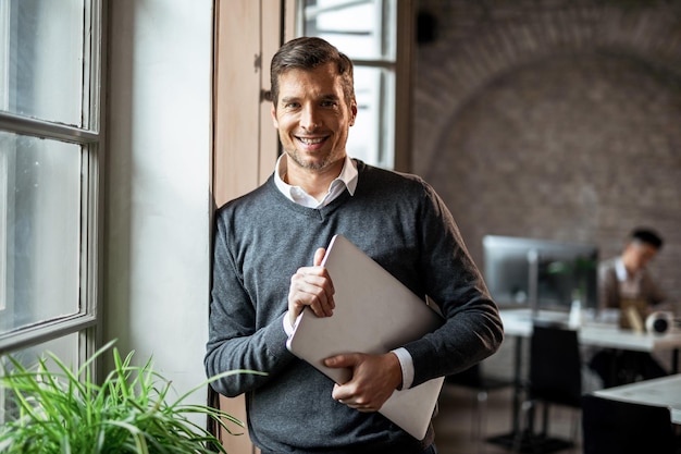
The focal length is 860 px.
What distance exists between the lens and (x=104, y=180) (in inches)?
75.6

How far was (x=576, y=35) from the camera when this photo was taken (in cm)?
674

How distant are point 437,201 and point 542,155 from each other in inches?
219

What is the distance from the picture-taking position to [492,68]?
6832mm

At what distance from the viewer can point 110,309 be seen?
1954 mm

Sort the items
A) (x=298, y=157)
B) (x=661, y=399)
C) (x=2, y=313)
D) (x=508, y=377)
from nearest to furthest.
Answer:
(x=2, y=313) → (x=298, y=157) → (x=661, y=399) → (x=508, y=377)

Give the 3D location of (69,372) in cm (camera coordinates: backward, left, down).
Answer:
(-138, 44, 23)

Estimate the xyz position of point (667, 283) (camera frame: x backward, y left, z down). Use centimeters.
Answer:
(-710, -271, 47)

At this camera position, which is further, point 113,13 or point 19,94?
point 113,13

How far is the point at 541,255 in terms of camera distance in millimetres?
5785

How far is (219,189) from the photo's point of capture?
6.62 feet

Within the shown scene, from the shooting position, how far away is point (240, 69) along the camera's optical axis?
6.95 feet

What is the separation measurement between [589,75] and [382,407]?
5.99 m

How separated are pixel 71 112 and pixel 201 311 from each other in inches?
20.8

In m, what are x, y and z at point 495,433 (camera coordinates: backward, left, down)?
(-6.02, -1.09, 1.45)

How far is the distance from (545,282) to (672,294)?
1.85m

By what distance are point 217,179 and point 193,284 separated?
0.25 metres

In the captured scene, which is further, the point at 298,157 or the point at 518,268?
the point at 518,268

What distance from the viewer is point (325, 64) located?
1.81 metres

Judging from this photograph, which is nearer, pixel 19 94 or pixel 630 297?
pixel 19 94

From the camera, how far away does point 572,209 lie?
7.20 metres

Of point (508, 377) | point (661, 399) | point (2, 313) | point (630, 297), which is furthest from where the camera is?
point (508, 377)

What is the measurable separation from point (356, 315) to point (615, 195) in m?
5.89
